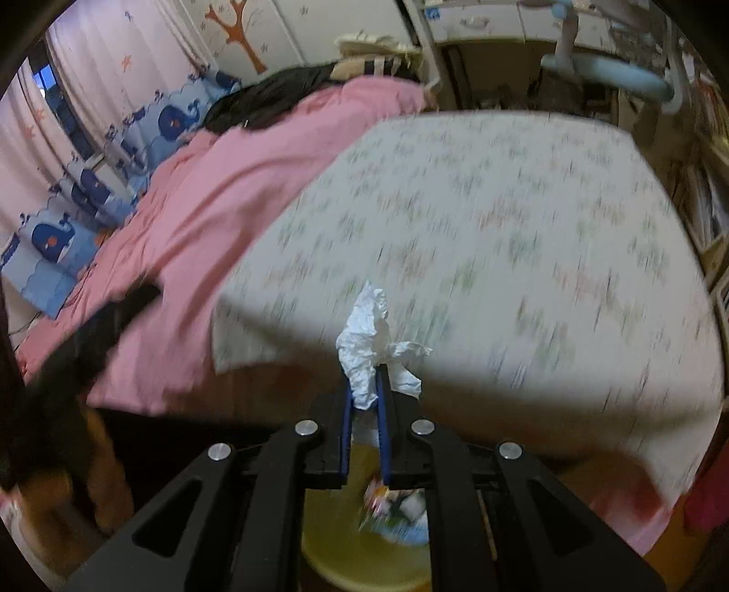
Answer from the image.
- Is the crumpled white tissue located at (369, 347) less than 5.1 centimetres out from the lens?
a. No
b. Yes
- a
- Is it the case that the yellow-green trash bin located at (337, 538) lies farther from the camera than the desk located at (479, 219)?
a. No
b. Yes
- b
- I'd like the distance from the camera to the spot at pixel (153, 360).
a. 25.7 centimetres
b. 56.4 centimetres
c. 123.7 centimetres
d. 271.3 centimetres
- a
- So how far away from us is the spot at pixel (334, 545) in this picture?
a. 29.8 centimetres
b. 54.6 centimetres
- a
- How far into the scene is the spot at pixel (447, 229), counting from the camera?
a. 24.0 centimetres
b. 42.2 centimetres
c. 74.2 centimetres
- a
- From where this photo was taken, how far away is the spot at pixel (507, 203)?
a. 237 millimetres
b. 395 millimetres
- a
